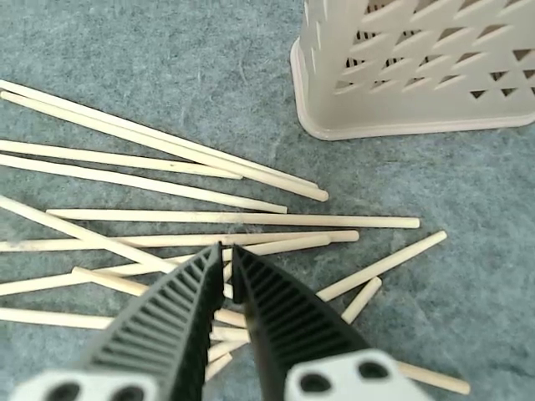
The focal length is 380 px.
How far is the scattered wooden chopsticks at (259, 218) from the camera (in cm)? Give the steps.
Physical size ≈ 19.6 cm
Edges: (48, 213), (419, 223)
Apparent size = √((419 - 48)² + (223 - 213)²) = 371 px
Distance = focal length × physical size / apparent size = 380 × 19.6 / 371 = 20.1 cm
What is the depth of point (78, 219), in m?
0.200
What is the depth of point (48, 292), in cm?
19.1
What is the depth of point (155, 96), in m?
0.223
